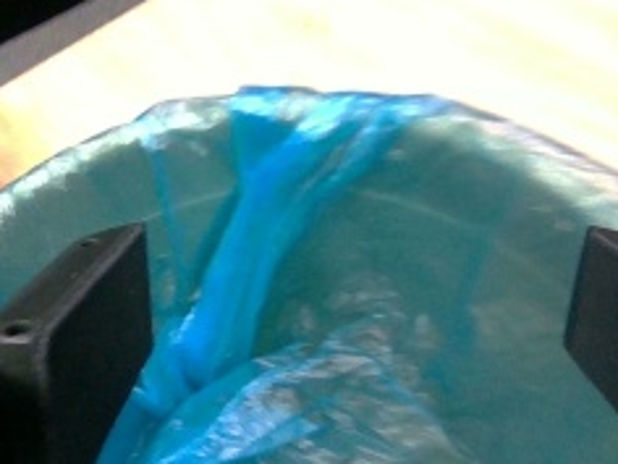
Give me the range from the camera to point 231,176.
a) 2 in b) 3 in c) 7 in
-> c
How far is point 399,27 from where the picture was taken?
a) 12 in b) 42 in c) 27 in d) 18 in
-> d
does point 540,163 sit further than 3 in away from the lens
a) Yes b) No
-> a
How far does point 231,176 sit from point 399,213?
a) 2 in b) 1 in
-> a
